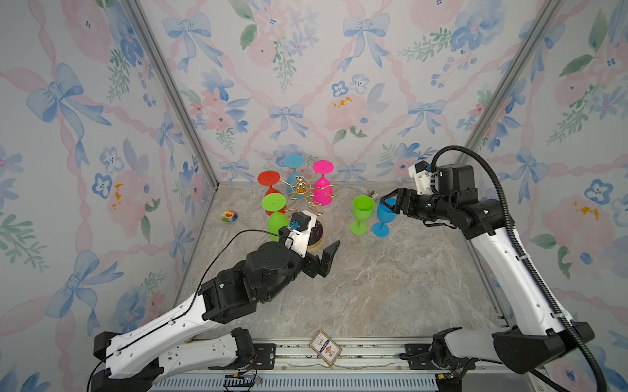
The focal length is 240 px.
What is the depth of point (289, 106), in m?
0.972
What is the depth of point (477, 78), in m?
0.877
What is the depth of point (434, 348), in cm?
68.1
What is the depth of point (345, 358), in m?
0.767
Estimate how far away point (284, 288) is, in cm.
43.6
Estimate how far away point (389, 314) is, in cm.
84.4
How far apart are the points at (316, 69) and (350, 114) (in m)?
0.214
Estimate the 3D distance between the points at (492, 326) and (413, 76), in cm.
90.4
